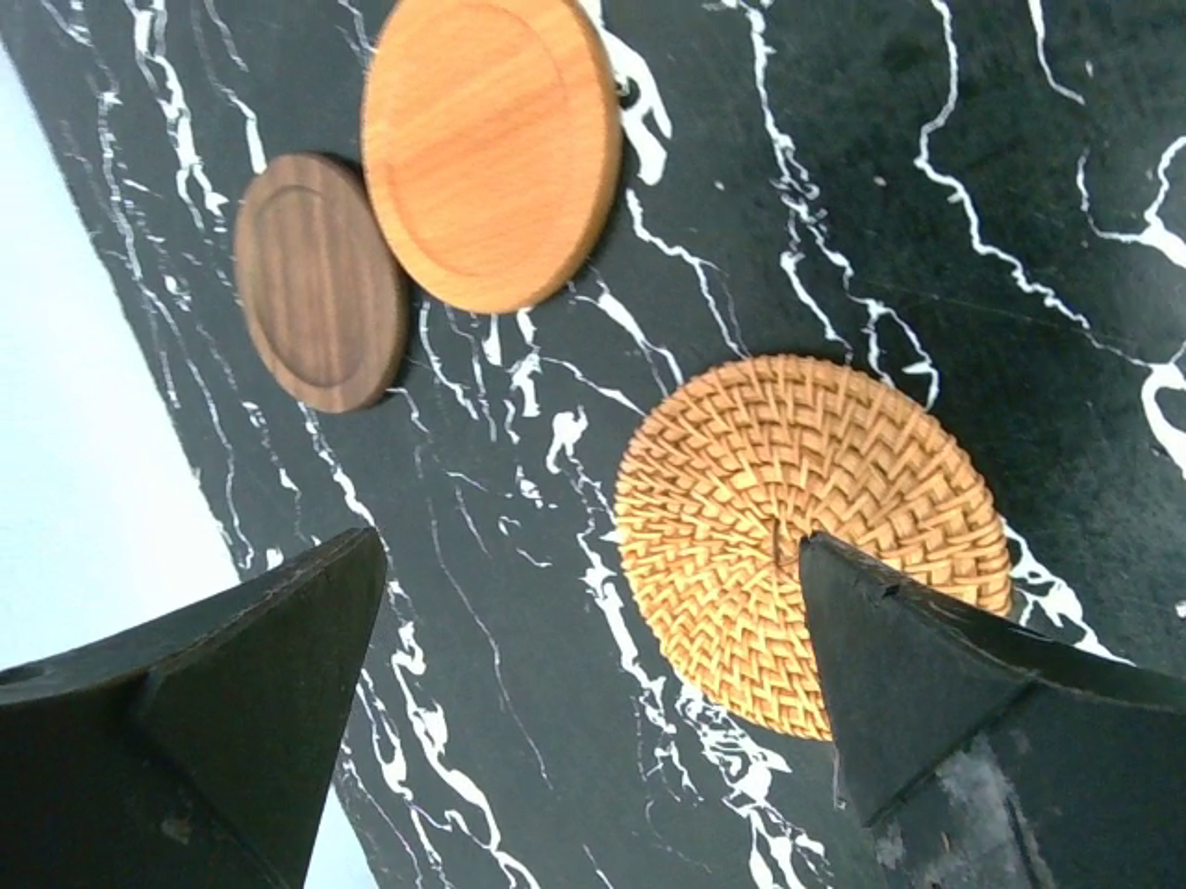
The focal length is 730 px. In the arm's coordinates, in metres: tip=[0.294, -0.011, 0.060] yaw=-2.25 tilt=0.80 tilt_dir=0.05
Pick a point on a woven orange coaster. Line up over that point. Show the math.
Woven orange coaster: pixel (781, 449)
Going straight down, the gripper lands at: (672, 494)
Error right in the image ≈ 0.026 m
Error up in the image ≈ 0.016 m
Image right, in the arm's axes = (cos(yaw), sin(yaw)) = (cos(-2.25), sin(-2.25)) = (-0.628, -0.778)
Image up, in the arm's axes = (-sin(yaw), cos(yaw)) = (0.778, -0.628)
Move = error right × image right + error up × image up = 0.026 × (-0.628, -0.778) + 0.016 × (0.778, -0.628) = (-0.004, -0.030) m
Goal = tip + move = (0.294, -0.011) + (-0.004, -0.030) = (0.290, -0.041) m
Length of the move = √((-0.004)² + (-0.030)²) = 0.030 m
Lined up already (within 0.02 m)? 0.030 ≥ 0.02, so no
